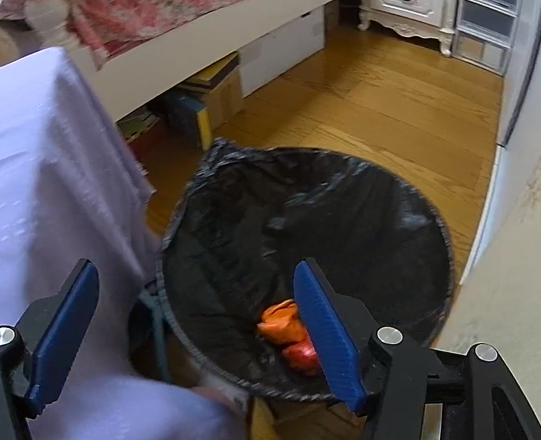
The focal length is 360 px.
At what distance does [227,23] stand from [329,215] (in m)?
0.836

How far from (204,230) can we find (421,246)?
216mm

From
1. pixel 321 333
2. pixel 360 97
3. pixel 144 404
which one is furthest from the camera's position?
pixel 360 97

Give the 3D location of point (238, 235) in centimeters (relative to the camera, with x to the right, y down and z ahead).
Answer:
(-3.4, 1.6, 38.3)

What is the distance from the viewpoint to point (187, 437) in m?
0.206

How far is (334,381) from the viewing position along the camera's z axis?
0.083 m

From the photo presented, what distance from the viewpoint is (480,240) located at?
0.838 metres

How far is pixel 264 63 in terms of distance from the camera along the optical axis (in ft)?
4.083

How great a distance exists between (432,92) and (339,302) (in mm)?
1488

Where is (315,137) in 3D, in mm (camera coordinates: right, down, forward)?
(151, -263, 1132)

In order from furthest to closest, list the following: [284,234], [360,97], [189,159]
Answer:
[360,97]
[189,159]
[284,234]

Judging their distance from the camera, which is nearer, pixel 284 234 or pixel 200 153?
pixel 284 234

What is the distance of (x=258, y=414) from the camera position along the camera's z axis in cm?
62.8

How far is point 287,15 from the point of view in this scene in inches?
46.62

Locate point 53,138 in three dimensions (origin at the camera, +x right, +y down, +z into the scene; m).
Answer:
(-0.168, -0.062, 0.237)

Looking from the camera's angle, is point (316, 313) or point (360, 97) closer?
point (316, 313)

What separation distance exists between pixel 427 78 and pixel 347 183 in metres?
1.317

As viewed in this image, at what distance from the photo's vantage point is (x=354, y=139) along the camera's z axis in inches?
44.42

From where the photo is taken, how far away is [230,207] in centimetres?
37.7

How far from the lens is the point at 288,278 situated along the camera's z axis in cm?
38.9

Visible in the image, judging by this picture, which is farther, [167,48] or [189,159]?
[189,159]

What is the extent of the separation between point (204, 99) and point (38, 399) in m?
1.044

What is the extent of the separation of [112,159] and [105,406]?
31.8 centimetres
